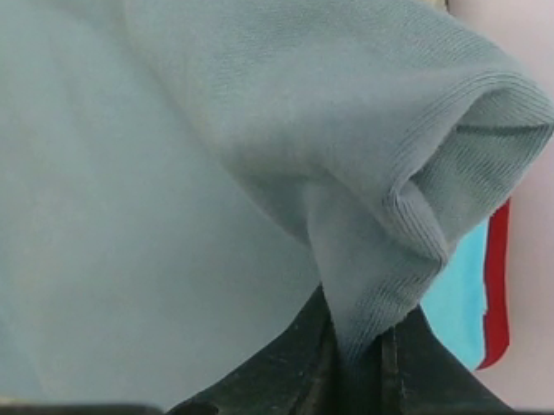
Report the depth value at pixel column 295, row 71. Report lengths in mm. 137
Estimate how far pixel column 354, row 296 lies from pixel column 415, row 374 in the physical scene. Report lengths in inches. 1.2
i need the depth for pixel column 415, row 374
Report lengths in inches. 3.4
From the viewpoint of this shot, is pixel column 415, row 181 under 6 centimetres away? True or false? False
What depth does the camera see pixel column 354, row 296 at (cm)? 11.5
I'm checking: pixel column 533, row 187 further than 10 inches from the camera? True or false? True
